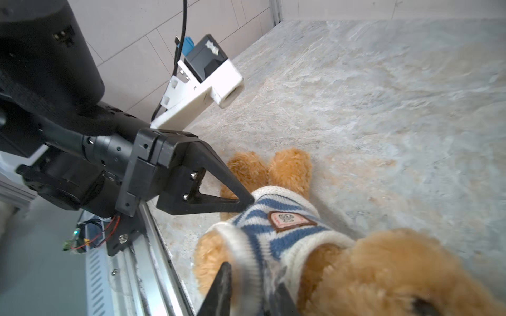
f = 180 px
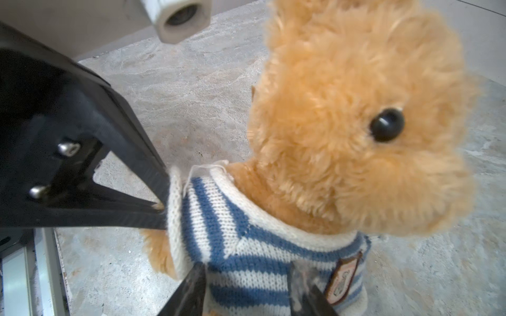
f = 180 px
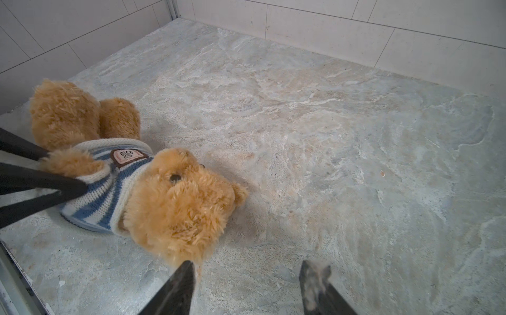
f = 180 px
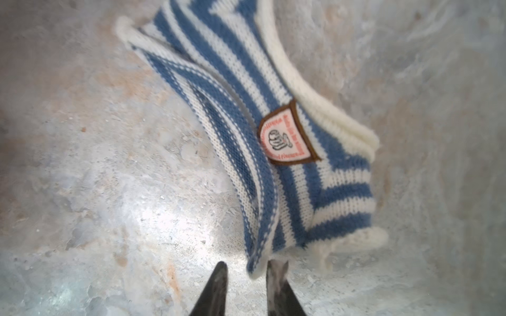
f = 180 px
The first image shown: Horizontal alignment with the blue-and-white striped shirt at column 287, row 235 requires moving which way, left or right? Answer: right
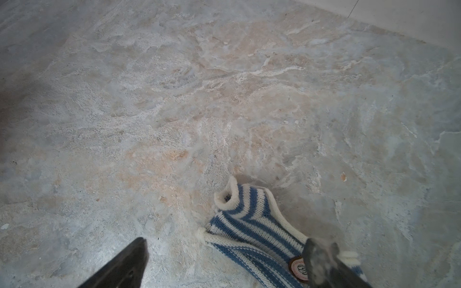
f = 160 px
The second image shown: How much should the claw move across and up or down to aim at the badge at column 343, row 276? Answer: right by 5.5 cm, down by 0.3 cm
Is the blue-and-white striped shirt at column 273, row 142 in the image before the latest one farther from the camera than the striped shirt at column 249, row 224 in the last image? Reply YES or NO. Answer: NO
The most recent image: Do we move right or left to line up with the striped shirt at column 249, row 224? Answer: right
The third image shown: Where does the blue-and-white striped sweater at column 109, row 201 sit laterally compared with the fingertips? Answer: left by 12.8 cm
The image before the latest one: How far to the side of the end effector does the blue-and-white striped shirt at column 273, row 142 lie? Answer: right by 2.0 cm
